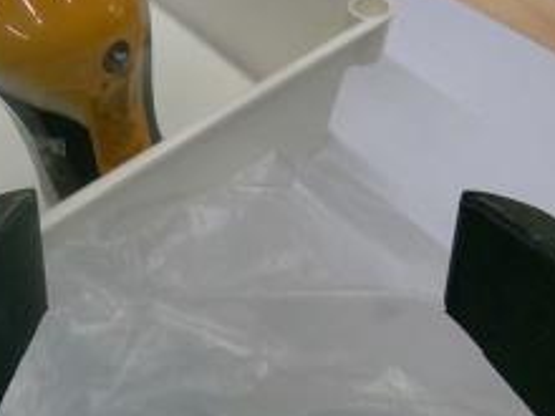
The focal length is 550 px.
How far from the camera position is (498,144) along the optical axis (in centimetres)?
29.9

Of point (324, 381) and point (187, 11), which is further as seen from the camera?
point (187, 11)

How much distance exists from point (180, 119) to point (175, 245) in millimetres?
87

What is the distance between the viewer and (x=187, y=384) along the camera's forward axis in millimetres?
216

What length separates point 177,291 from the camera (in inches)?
9.43

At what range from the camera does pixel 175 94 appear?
31.4cm

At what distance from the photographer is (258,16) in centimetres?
29.8

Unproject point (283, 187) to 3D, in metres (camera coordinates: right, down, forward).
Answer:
(0.002, -0.010, 0.274)

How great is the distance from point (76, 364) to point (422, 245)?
160 mm

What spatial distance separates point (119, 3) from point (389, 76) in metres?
0.208

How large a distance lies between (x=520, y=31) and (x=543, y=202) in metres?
0.162

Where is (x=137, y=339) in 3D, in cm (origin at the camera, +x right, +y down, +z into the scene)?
(-5.9, 5.5, 22.5)

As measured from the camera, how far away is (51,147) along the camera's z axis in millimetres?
182

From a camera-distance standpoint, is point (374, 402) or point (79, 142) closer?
point (79, 142)

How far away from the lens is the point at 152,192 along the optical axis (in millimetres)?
199

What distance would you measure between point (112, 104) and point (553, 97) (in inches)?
10.01

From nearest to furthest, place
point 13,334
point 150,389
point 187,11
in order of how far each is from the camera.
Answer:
point 13,334 → point 150,389 → point 187,11

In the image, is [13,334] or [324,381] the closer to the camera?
[13,334]

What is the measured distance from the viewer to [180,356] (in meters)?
0.223

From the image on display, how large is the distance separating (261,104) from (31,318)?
141 mm

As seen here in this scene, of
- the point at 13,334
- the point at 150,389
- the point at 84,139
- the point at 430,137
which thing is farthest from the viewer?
the point at 430,137

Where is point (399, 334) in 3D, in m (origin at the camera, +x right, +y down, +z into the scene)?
(0.049, 0.052, 0.232)

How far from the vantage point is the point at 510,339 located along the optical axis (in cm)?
9.0
